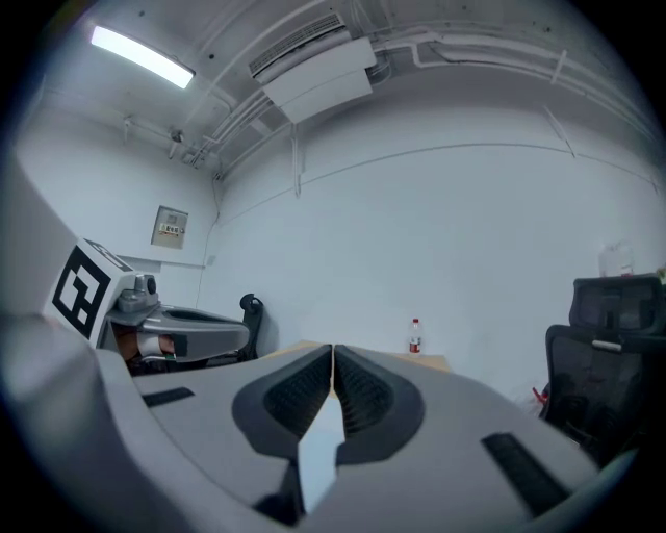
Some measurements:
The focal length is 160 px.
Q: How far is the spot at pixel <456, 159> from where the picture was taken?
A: Estimated at 0.821 metres.
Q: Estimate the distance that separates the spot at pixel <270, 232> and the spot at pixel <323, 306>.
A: Estimated: 0.915 metres.
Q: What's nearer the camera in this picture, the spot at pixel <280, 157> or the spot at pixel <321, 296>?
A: I'd say the spot at pixel <321, 296>.
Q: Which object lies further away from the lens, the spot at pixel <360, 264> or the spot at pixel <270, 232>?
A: The spot at pixel <270, 232>, it's more distant.
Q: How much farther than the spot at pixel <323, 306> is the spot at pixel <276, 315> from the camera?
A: I'd say 0.189 metres.
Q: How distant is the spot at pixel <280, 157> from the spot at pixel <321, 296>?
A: Around 1.676 metres, point to point.
